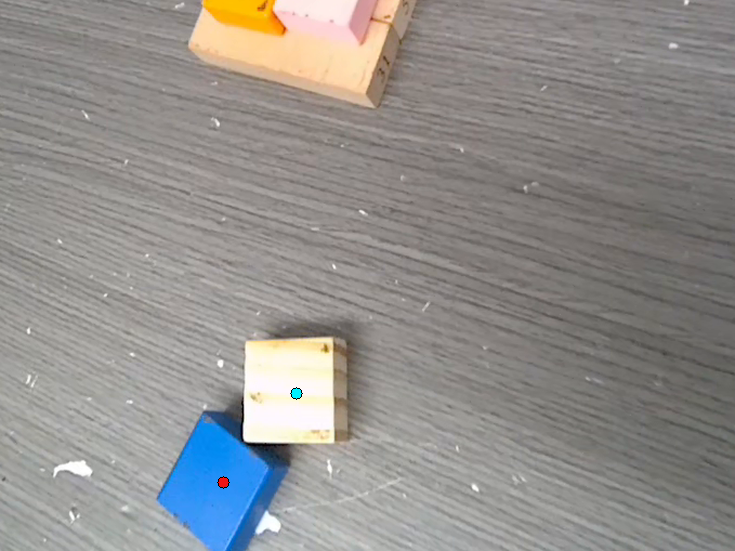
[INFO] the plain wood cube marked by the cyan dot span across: 3.3 centimeters
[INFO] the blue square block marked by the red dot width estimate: 3.2 centimeters
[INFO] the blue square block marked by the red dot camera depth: 22.2 centimeters
